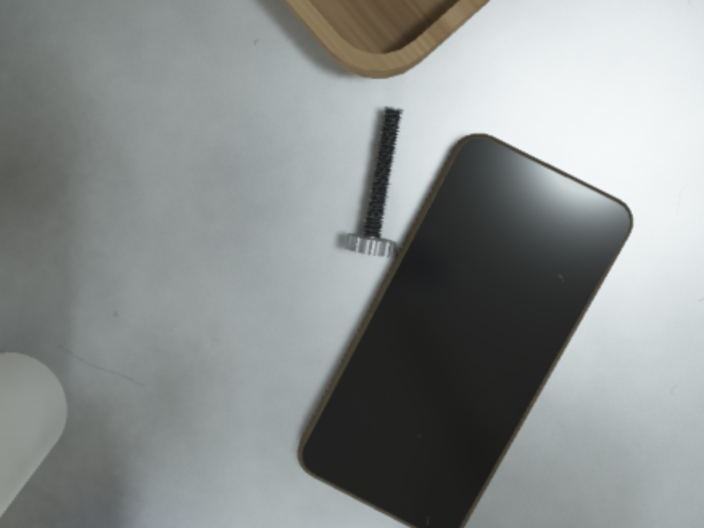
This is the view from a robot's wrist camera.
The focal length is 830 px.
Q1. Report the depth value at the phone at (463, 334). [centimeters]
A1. 32.0 centimeters

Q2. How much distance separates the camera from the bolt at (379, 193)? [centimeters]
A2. 31.0 centimeters

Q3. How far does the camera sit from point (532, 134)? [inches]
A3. 12.5 inches

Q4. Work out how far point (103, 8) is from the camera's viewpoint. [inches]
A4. 12.4 inches

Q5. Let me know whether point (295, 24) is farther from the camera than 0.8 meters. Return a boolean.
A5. false

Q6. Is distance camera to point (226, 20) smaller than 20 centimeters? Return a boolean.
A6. false

